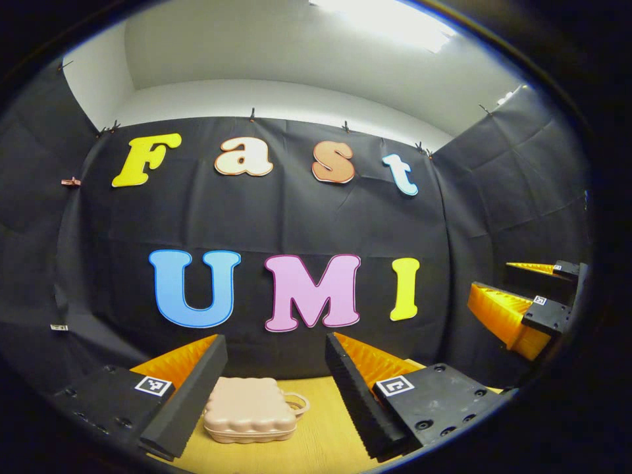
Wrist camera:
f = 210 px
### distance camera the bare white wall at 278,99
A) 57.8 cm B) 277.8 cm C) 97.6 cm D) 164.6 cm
D

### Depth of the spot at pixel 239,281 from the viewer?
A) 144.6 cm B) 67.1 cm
B

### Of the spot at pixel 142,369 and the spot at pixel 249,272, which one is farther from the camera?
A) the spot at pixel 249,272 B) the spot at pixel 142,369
A

